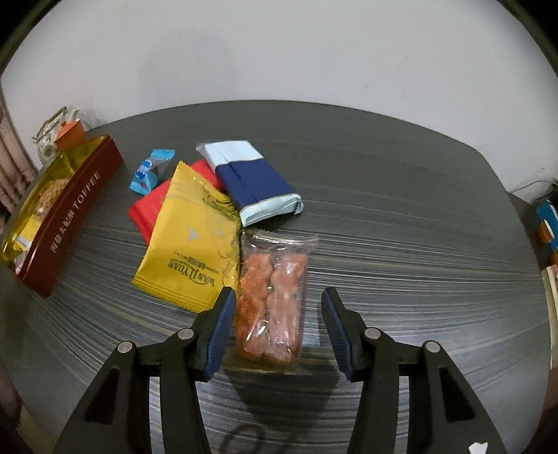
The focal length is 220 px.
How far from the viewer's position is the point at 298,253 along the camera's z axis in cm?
14.2

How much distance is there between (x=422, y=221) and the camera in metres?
0.179

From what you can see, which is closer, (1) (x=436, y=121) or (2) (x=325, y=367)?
(2) (x=325, y=367)

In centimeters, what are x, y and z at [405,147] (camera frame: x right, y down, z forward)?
(18.8, -13.0, 25.4)

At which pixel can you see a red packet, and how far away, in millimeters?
[148,210], 171 millimeters

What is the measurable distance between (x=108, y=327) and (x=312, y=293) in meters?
0.167

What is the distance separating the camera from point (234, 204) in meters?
0.160

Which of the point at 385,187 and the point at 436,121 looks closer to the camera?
the point at 385,187

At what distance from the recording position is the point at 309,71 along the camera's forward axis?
279 mm

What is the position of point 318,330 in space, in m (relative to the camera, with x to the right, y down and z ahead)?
(0.027, 0.061, 0.130)

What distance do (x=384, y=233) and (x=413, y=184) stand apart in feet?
0.312

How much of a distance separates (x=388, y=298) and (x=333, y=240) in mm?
64

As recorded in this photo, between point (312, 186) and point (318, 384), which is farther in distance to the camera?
point (312, 186)

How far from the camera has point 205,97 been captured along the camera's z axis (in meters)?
0.338

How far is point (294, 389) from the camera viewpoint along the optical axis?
0.356 ft

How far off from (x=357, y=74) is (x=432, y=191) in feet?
0.760

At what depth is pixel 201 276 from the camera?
4.67 inches

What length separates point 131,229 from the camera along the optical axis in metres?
0.177
